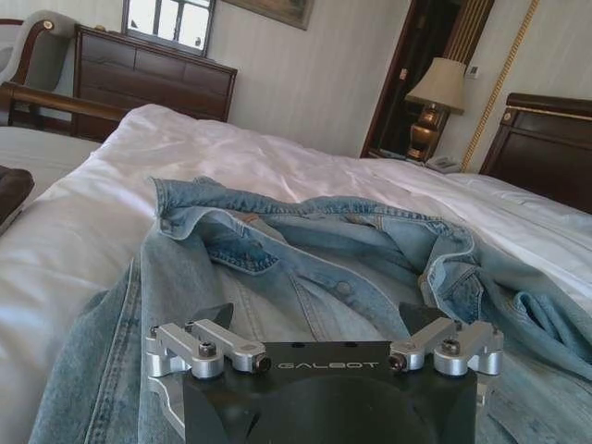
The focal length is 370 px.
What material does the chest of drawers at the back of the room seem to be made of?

Dark wood

Between the spot at (464, 250) and the spot at (80, 355), which is at greater depth?

The spot at (464, 250)

Determine whether the spot at (159, 50) is located at a distance greater than 400 centimeters from the camera.

No

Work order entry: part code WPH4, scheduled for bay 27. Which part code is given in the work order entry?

WPH4

What is the distance between the camera and the spot at (62, 235)? Round it.

39 centimeters

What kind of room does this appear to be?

It appears to be a bedroom or a hotel room.

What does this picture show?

A black and silver gripper is held over a blue denim garment spread on a bed with white bedding, with a lamp and wooden furniture in the background.

As seen in the photo, which lies farther from the camera: the spot at (116, 119) or the clothes at pixel (305, 259)?

The spot at (116, 119)

